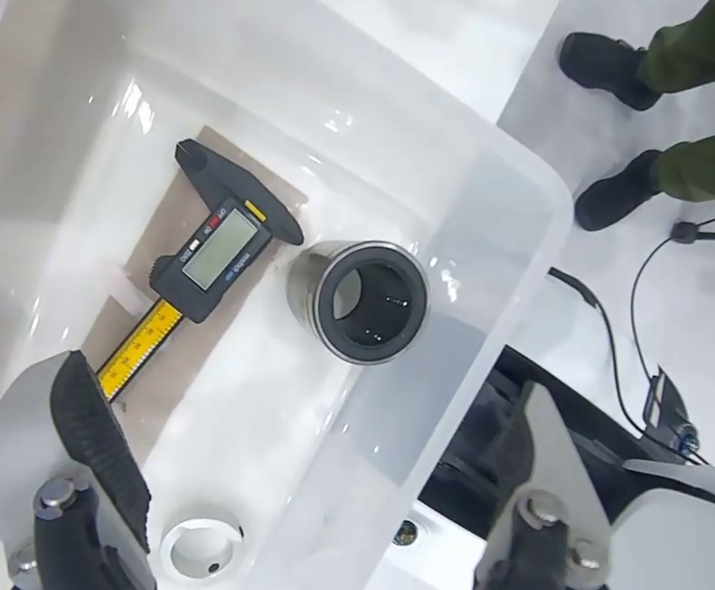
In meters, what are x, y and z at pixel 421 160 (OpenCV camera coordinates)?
(0.029, -0.062, 0.216)

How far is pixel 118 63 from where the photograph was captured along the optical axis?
203mm

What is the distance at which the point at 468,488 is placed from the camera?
75.7 cm

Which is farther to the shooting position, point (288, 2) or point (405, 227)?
point (405, 227)

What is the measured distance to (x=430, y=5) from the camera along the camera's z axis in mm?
251

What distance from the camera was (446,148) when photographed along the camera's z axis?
0.19 meters

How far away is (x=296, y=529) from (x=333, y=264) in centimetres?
17.4

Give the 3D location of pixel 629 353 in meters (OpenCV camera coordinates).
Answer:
(0.491, 0.104, 0.795)

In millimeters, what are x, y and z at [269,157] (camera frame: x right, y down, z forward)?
(-45, -70, 234)

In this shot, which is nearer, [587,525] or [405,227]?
[587,525]

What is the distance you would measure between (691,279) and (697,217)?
0.16 metres

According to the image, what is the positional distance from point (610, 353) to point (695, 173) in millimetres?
459

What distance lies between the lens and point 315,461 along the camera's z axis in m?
0.25

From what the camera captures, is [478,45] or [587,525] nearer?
[587,525]

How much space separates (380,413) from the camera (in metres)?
0.22

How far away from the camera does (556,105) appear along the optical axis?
1.11 m

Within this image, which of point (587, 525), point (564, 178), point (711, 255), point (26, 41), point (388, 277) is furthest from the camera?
point (711, 255)

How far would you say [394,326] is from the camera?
0.648 ft

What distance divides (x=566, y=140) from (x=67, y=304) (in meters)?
1.18

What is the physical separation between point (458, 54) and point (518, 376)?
65.5 centimetres

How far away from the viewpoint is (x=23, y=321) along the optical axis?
203 millimetres

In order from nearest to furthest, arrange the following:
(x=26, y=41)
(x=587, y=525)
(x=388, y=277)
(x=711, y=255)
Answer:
(x=587, y=525) < (x=26, y=41) < (x=388, y=277) < (x=711, y=255)

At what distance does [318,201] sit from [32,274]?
0.487 feet
